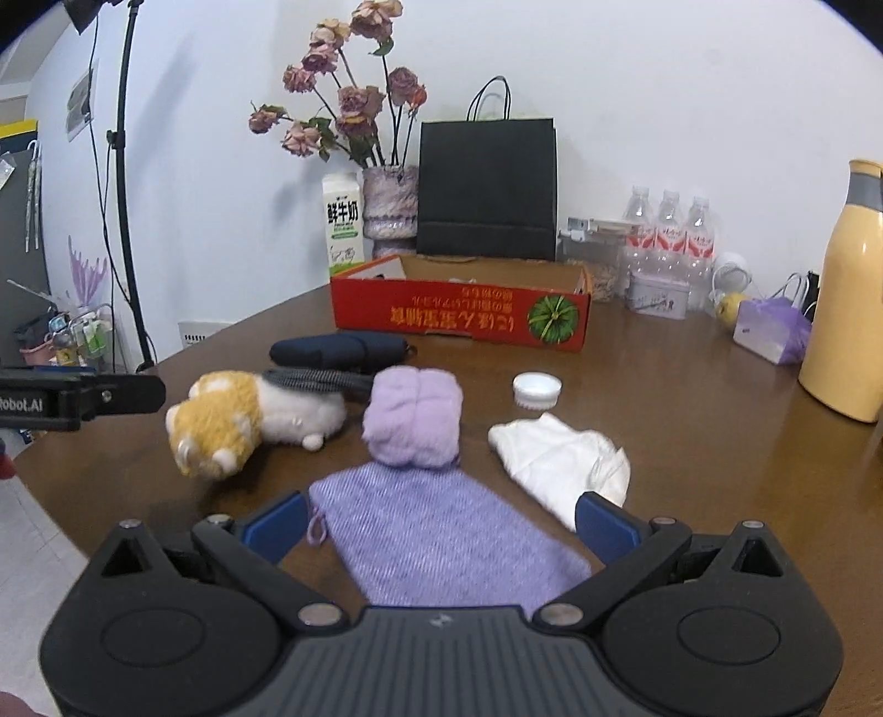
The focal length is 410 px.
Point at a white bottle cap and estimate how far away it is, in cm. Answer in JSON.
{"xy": [538, 391], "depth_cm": 33.2}
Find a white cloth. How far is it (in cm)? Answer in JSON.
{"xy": [556, 461], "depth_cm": 25.5}
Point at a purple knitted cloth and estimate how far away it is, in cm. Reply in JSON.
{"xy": [430, 539], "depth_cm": 20.7}
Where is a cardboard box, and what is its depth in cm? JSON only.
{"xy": [485, 299], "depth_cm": 45.7}
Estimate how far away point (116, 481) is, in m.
0.241
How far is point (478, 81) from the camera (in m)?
0.646
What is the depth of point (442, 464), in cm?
24.0
